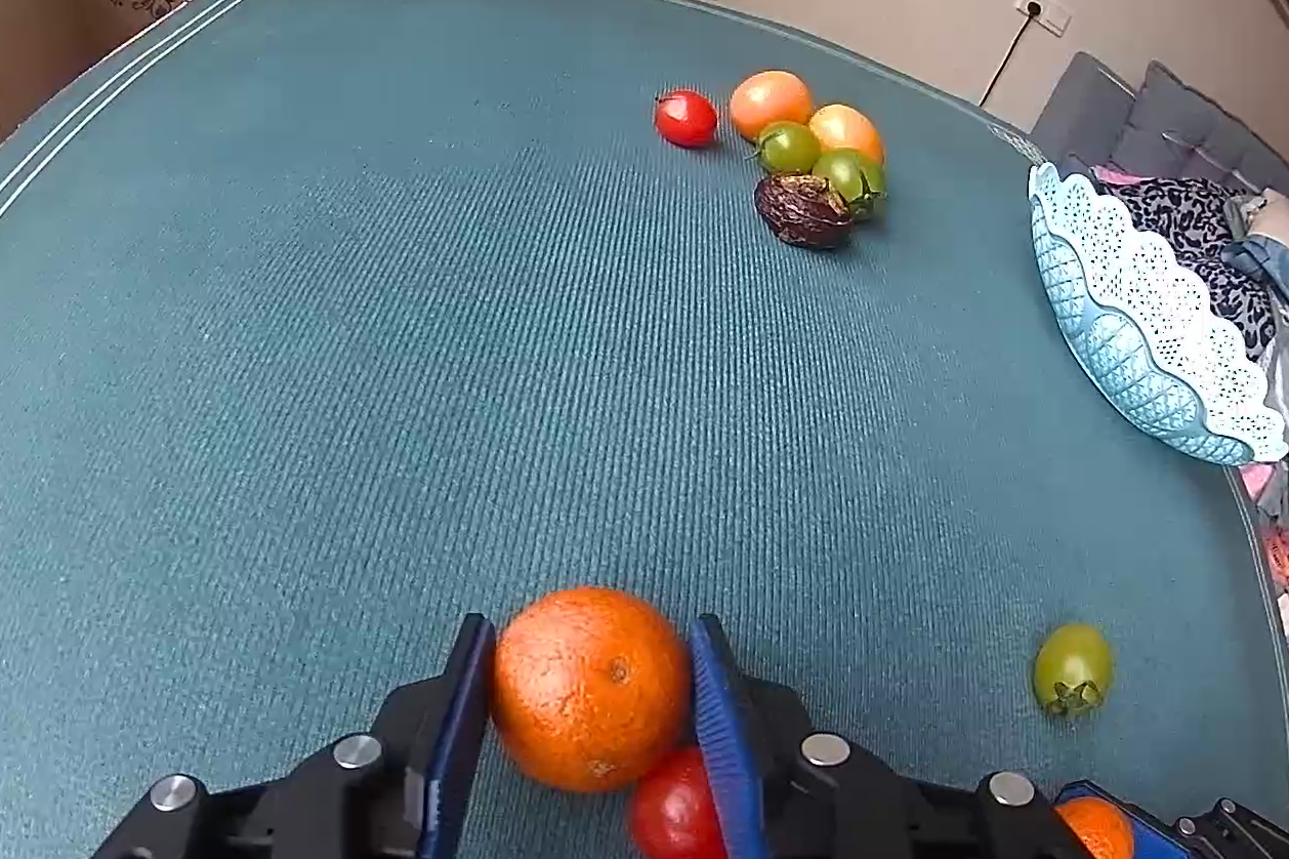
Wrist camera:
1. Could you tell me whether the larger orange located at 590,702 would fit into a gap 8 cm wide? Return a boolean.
true
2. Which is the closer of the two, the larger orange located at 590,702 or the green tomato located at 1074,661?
the larger orange
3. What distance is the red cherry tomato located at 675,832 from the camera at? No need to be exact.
10 cm
